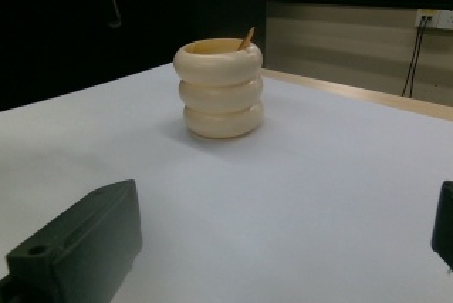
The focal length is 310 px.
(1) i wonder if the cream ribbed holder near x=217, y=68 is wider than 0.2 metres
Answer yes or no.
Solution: no
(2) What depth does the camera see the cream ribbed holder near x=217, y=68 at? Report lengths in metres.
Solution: 0.319 metres
